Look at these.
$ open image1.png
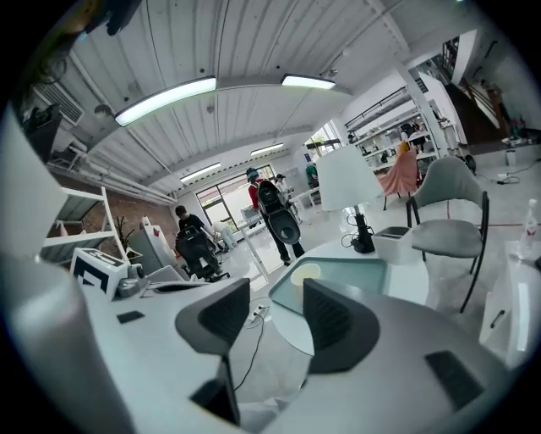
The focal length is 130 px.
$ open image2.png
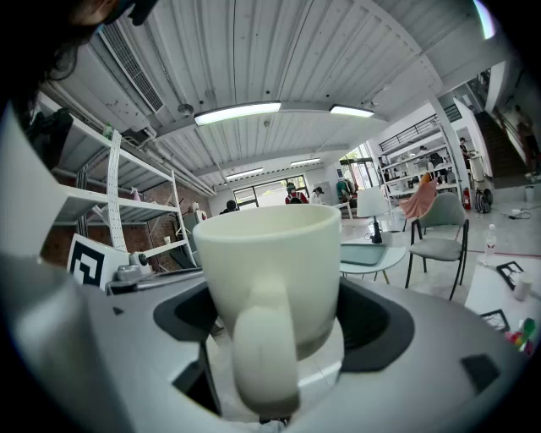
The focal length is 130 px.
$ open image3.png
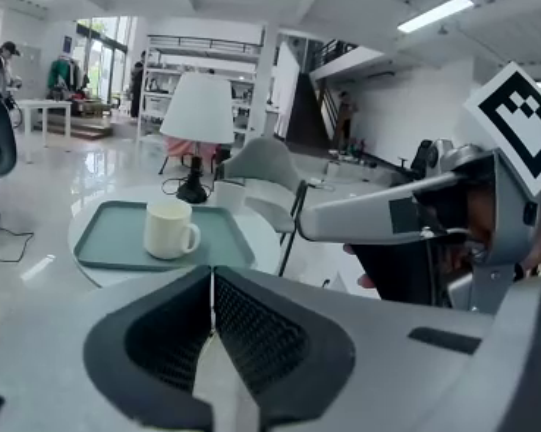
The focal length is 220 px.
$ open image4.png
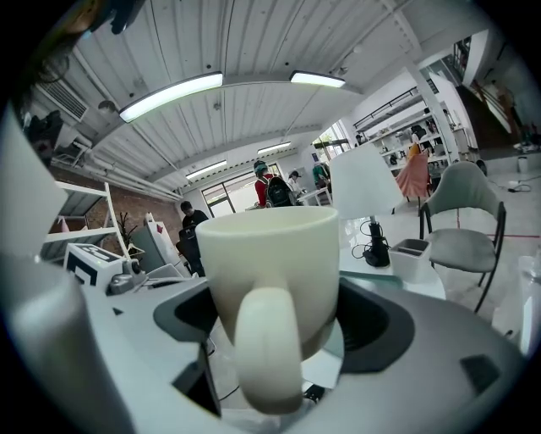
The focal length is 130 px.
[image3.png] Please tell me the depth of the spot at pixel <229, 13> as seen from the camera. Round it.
About 281 cm.
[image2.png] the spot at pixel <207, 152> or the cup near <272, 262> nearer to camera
The cup near <272, 262>.
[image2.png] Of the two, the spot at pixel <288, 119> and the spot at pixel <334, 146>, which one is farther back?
The spot at pixel <334, 146>.
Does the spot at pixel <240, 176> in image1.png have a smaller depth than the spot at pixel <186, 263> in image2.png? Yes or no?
No.
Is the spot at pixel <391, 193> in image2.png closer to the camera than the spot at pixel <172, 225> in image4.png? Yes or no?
Yes.
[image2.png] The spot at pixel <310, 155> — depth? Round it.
About 430 cm.
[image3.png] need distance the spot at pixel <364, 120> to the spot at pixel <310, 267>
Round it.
About 575 cm.
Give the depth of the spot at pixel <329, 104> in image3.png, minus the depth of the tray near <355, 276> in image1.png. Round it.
540 cm.
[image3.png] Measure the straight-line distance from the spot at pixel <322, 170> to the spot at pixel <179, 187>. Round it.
About 420 cm.
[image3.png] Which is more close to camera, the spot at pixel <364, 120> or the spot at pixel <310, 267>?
The spot at pixel <310, 267>.
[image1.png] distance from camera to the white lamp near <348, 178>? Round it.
About 32 cm.
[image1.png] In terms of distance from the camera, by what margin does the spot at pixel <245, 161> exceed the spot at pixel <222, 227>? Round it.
About 94 cm.
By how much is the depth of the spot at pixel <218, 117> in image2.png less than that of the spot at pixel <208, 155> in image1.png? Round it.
151 cm.
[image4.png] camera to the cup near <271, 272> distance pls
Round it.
About 5 cm.
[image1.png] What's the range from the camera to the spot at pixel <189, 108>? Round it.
About 146 cm.
